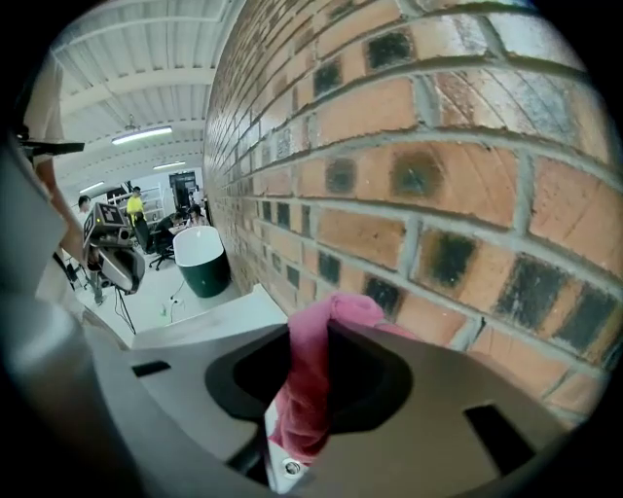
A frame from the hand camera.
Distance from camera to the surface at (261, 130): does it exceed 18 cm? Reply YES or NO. YES.
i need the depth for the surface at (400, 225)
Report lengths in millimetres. It's about 112 mm away.
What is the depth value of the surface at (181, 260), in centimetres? Around 144.0 cm.
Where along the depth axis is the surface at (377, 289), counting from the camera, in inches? 5.7 in, roughly.
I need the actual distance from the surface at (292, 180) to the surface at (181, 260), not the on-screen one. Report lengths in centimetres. The distance is about 198.5 cm.
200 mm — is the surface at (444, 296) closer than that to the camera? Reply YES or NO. YES.
